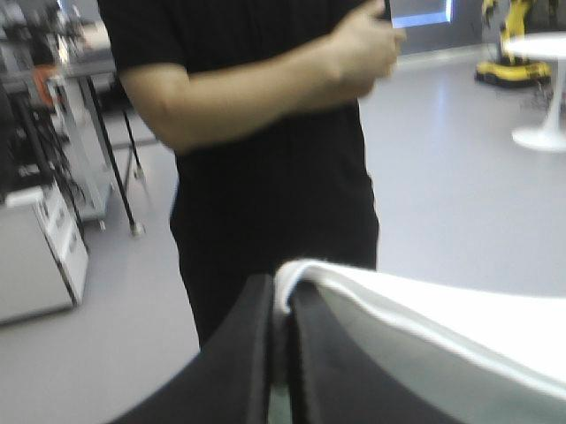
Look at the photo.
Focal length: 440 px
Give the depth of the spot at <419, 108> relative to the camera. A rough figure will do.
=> 150in.
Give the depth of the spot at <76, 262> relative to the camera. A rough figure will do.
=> 86in.
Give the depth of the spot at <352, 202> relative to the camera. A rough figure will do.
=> 28in.
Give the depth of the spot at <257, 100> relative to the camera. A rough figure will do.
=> 22in.
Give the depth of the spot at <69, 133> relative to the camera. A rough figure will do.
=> 99in.
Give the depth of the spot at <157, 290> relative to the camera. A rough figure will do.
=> 84in.
